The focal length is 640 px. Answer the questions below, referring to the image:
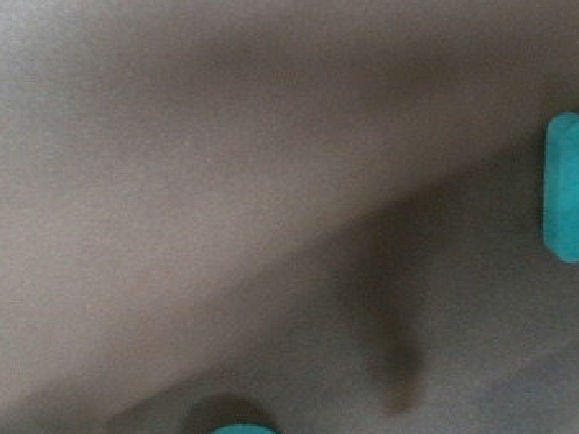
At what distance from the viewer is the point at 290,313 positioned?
14.5 centimetres

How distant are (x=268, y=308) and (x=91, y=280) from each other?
39mm

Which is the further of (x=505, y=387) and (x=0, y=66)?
(x=505, y=387)

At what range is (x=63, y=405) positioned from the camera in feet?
0.485

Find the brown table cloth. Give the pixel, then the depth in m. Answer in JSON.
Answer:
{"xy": [22, 68], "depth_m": 0.125}

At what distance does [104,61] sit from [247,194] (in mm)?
39

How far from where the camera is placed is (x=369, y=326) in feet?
0.484

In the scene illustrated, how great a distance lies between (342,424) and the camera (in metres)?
0.155

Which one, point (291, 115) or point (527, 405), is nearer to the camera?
point (291, 115)

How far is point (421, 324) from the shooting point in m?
0.148

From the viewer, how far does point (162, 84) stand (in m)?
0.128

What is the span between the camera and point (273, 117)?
131 millimetres

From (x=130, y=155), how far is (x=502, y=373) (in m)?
0.101

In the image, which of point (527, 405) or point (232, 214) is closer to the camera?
point (232, 214)

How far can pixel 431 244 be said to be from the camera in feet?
0.468

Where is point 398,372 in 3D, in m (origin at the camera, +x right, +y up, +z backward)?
(0.026, -0.037, -0.152)

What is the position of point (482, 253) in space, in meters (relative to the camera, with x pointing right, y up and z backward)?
(0.044, -0.008, -0.144)

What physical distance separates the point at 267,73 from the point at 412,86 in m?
0.030
